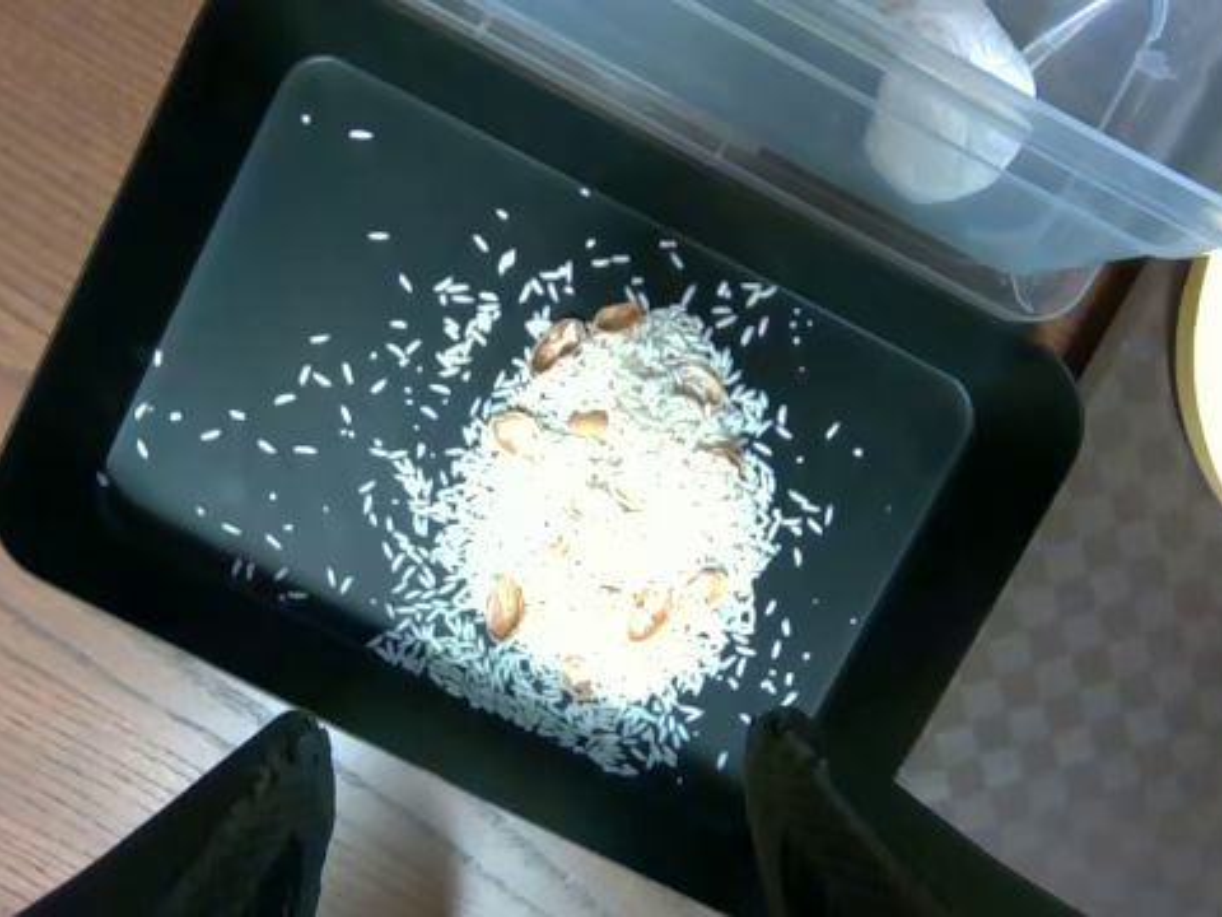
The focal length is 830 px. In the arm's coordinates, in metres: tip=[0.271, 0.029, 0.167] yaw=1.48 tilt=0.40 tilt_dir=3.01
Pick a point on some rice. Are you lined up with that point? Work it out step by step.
Rice: pixel (609, 513)
Spot straight below the gripper: (519, 533)
Error right in the image ≈ 0.029 m
Error up in the image ≈ 0.008 m
Image right, in the arm's axes = (cos(yaw), sin(yaw)) = (cos(1.48), sin(1.48)) = (0.091, 0.996)
Image up, in the arm's axes = (-sin(yaw), cos(yaw)) = (-0.996, 0.091)
Move = error right × image right + error up × image up = 0.029 × (0.091, 0.996) + 0.008 × (-0.996, 0.091) = (-0.005, 0.030) m
Goal = tip + move = (0.271, 0.029) + (-0.005, 0.030) = (0.266, 0.059) m
Length of the move = √((-0.005)² + 0.030²) = 0.030 m
Lined up (within 0.02 m)? 0.030 ≥ 0.02, so no
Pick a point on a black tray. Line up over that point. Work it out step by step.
Black tray: pixel (283, 245)
Spot straight below the gripper: (519, 533)
Error right in the image ≈ -0.076 m
Error up in the image ≈ 0.092 m
Image right, in the arm's axes = (cos(yaw), sin(yaw)) = (cos(1.48), sin(1.48)) = (0.091, 0.996)
Image up, in the arm's axes = (-sin(yaw), cos(yaw)) = (-0.996, 0.091)
Move = error right × image right + error up × image up = -0.076 × (0.091, 0.996) + 0.092 × (-0.996, 0.091) = (-0.099, -0.067) m
Goal = tip + move = (0.271, 0.029) + (-0.099, -0.067) = (0.172, -0.038) m
Length of the move = √((-0.099)² + (-0.067)²) = 0.120 m
Lined up before the move (within 0.02 m)? 0.120 ≥ 0.02, so no
